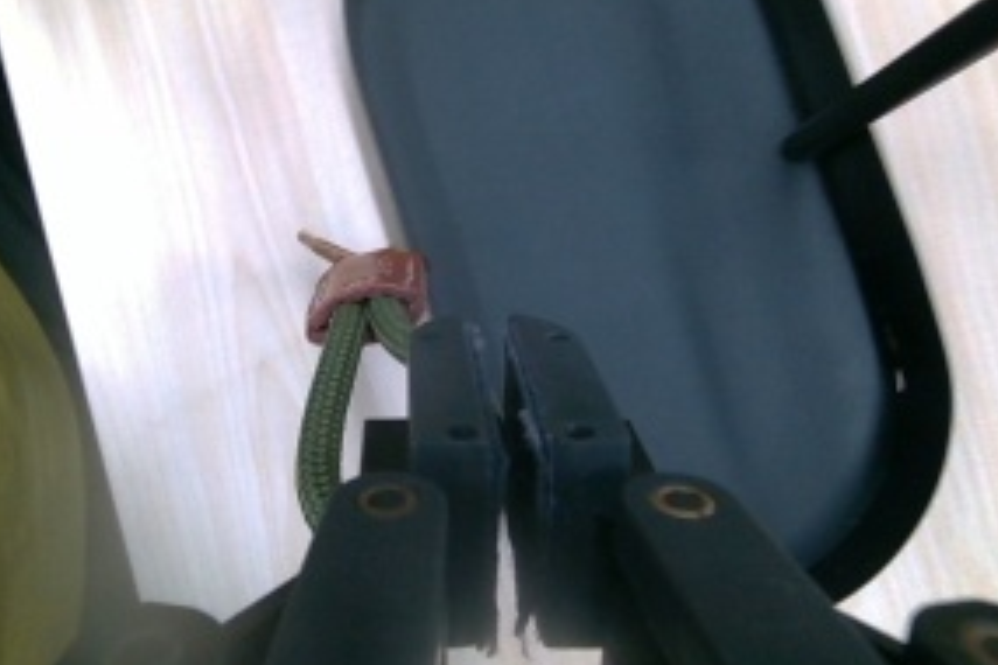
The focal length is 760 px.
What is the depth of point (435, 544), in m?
0.066
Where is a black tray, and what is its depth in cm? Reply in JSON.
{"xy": [597, 61], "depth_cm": 27.9}
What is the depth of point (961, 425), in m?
0.270
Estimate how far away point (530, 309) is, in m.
0.280
